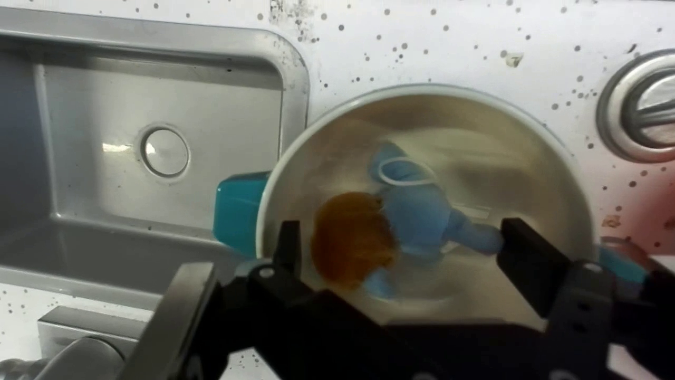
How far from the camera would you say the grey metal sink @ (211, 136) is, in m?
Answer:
Around 0.298 metres
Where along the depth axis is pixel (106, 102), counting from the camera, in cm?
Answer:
Around 30.5 centimetres
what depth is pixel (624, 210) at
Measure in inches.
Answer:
Around 7.9 inches
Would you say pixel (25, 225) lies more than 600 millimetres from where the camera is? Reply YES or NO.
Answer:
NO
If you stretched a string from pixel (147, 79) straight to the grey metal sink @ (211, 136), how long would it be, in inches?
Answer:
Around 2.5 inches
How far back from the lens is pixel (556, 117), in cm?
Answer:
Around 19.5 centimetres
